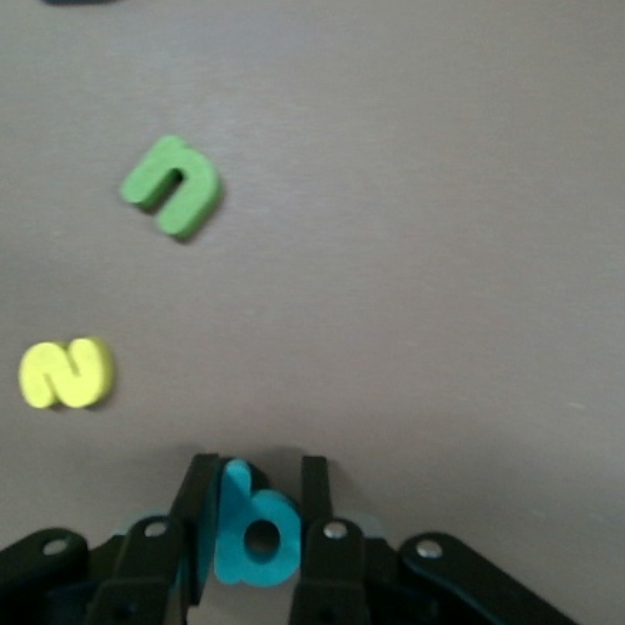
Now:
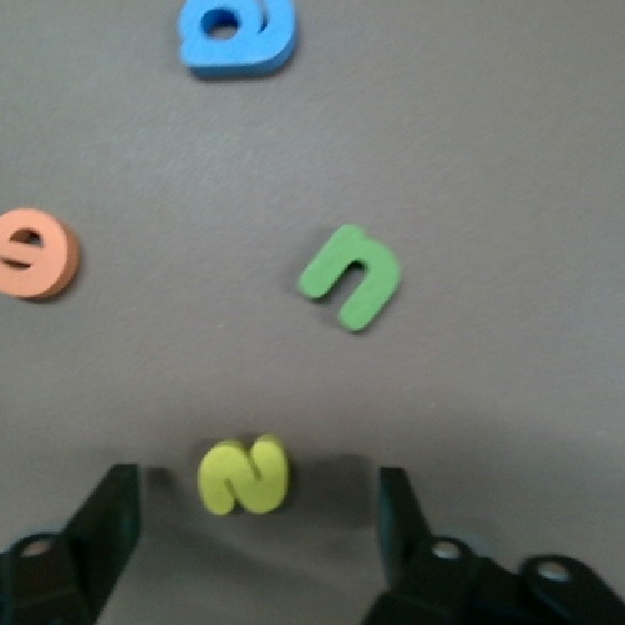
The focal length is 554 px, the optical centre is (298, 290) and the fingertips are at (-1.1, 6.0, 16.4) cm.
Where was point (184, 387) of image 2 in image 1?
[17, 289]
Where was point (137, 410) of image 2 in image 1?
out of view
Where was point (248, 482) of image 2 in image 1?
[66, 377]
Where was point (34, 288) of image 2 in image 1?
out of view
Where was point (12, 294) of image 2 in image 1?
out of view
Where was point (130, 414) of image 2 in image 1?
out of view
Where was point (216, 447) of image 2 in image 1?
[37, 343]
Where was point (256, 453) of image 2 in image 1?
[74, 349]
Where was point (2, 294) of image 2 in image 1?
out of view
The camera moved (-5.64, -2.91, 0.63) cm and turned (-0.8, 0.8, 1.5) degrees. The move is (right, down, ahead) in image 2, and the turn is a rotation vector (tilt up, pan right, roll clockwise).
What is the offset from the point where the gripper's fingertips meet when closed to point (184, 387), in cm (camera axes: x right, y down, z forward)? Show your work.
Same point in image 1: (17, 289)
Lens distortion: small
Without the rotation = (17, 289) rotated by (0.8, -0.8, -1.5) degrees = (7, 289)
Shift in x = 7 - 184 = -177 px
Pixels from centre = 7 - 298 = -291 px
Depth = (focal length · move right - pixels from centre · move ahead) / shift = (554 · (-5.64) - (-291) · 0.63) / (-177) = (-3124.56 - (-183.33)) / (-177) = -2941.23 / (-177) = 16.6 cm
Right of the camera = (x - centre x) · depth / focal length = (184 - 298) · 16.6 / 554 = -3.4 cm
Down from the camera = (y - centre y) · depth / focal length = (387 - 290) · 16.6 / 554 = 2.9 cm
Offset = (right, down, depth) - fingertips = (-3.4, 2.9, 16.6) - (-1.1, 6.0, 16.4) = (-2.3, -3.1, 0.2) cm
Between the fingers? no
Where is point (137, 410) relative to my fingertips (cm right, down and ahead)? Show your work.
Same point in image 1: out of view, so can't triangulate
Depth by eye ≈ 16.5 cm
Right of the camera = (x - centre x) · depth / focal length = (137 - 298) · 16.5 / 554 = -4.8 cm
Down from the camera = (y - centre y) · depth / focal length = (410 - 290) · 16.5 / 554 = 3.6 cm
Offset = (right, down, depth) - fingertips = (-4.8, 3.6, 16.5) - (-1.1, 6.0, 16.4) = (-3.7, -2.4, 0.1) cm
Between the fingers? no
